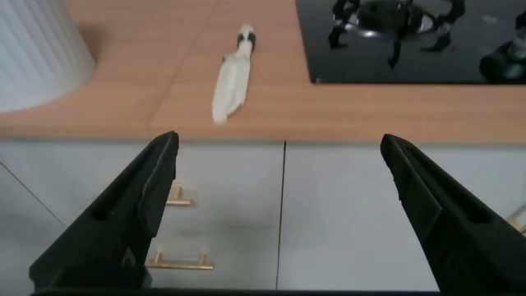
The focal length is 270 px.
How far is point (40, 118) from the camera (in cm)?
29.7
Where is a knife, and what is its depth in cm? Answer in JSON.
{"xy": [233, 74], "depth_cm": 34.0}
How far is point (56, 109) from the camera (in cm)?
31.1
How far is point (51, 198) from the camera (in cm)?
39.9
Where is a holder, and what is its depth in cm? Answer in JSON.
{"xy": [37, 45], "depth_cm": 31.7}
